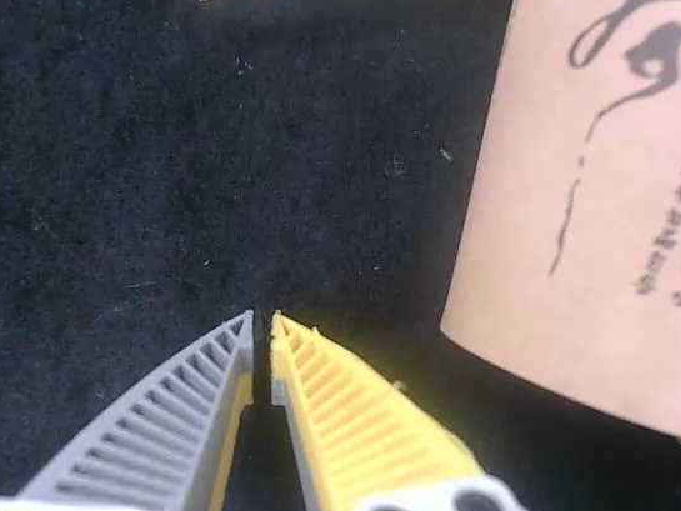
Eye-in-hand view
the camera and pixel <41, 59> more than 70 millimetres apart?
yes

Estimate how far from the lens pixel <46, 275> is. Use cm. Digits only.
13.3

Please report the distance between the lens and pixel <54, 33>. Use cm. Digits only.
13.4

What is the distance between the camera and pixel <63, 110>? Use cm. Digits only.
13.4

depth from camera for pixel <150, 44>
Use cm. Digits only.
13.5

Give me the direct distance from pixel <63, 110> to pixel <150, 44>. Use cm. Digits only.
2.6

